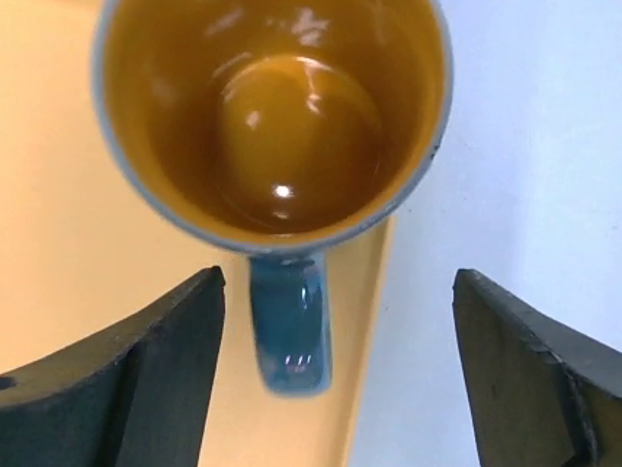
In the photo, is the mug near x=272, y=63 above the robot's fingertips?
yes
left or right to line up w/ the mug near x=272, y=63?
left
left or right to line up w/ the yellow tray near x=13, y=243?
left
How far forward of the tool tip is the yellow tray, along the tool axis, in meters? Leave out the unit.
0.062
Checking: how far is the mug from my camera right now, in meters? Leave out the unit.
0.232
